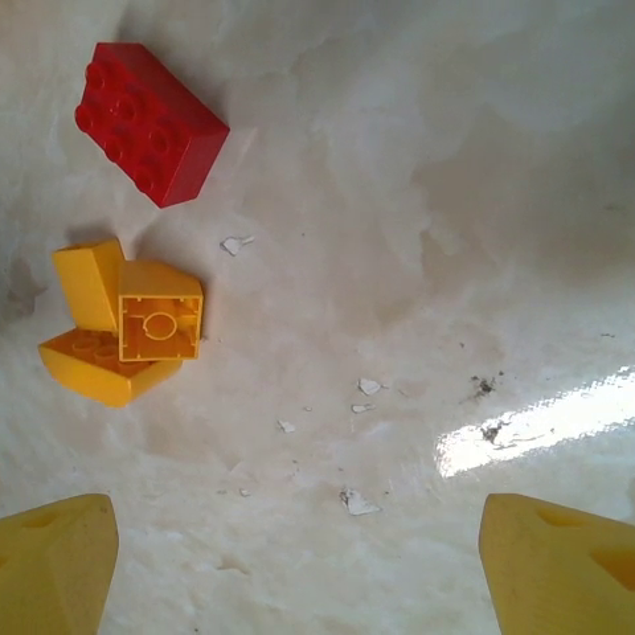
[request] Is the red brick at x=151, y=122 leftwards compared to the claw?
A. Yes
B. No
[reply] A
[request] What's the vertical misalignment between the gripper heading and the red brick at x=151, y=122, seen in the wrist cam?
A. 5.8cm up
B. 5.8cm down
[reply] A
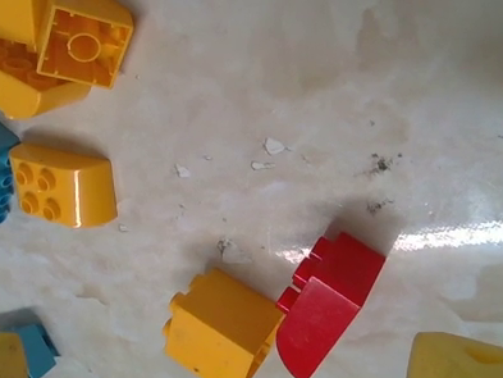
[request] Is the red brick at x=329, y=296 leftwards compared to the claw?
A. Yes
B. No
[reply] B
